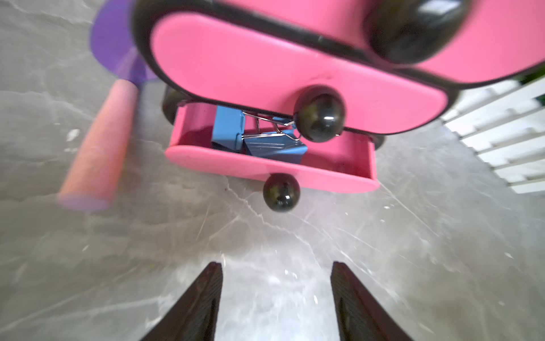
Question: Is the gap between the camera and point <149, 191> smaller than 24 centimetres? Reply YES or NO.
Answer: YES.

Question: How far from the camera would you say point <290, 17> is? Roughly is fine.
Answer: 8 centimetres.

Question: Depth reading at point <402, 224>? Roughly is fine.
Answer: 22 centimetres.

